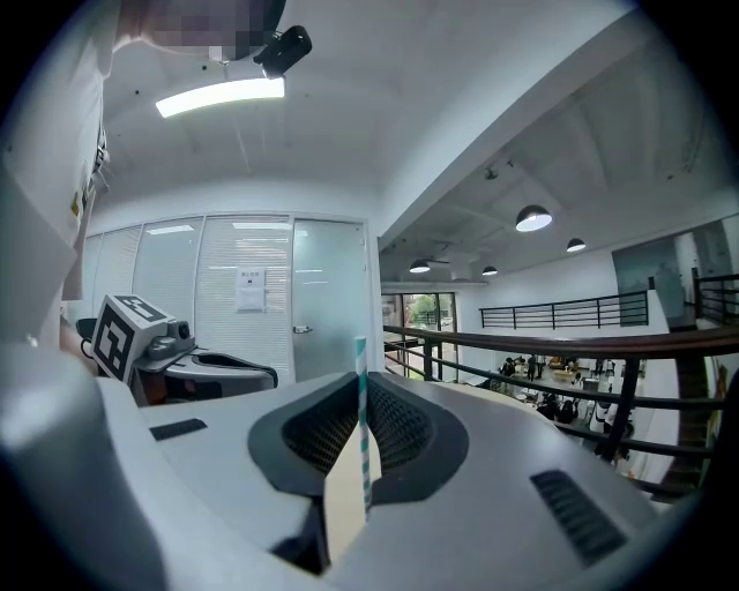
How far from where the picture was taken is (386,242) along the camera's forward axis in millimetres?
2407

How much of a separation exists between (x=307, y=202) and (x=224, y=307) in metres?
1.598

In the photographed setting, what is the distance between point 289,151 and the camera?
200.0 centimetres

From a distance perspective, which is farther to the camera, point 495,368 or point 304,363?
point 495,368

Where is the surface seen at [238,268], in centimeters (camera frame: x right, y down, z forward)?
(-145.9, -27.2, 170.5)

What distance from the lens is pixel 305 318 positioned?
1912 mm

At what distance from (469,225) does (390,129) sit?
3.584m

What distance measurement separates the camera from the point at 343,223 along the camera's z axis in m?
2.157

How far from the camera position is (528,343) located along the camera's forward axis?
667 millimetres

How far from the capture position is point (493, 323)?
6.199 m

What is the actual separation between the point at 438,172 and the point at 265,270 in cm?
193.3

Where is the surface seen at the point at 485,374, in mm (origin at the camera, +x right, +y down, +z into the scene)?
(725, 507, 904)

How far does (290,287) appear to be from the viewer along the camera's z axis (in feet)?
6.146

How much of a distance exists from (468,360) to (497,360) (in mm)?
2027

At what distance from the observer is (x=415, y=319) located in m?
6.211

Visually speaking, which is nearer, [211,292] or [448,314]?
[211,292]

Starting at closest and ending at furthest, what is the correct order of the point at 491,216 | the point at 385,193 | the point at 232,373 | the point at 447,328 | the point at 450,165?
the point at 232,373 < the point at 450,165 < the point at 385,193 < the point at 491,216 < the point at 447,328
